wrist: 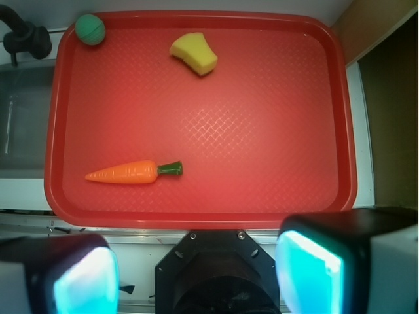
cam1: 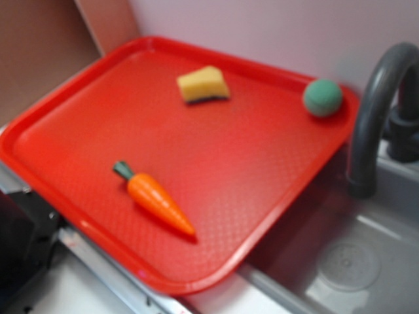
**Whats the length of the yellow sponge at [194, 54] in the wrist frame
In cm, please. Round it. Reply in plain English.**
Roughly 6cm.

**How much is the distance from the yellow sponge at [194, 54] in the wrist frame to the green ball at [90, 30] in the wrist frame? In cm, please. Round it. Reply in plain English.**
Best guess: 14cm.

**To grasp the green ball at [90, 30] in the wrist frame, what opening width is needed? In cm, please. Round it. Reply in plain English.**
My estimate is 4cm.

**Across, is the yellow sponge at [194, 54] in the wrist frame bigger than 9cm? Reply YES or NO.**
NO.

